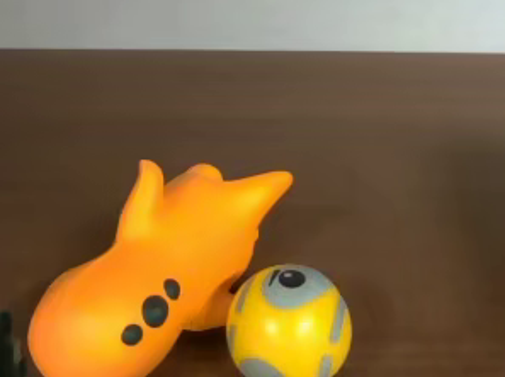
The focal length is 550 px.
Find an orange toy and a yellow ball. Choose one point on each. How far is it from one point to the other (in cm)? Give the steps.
Orange toy: pixel (118, 308), depth ≈ 23.5 cm
Yellow ball: pixel (288, 326), depth ≈ 23.9 cm
Difference in the image plane ≈ 7.3 cm
Depth difference = 23.9 - 23.5 = 0.4 cm
Total distance = √(difference in the image plane² + depth difference²) = √(7.3² + 0.4²) = 7.3 cm
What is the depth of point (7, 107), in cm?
51.0
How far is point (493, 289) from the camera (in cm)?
31.8
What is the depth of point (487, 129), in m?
0.470
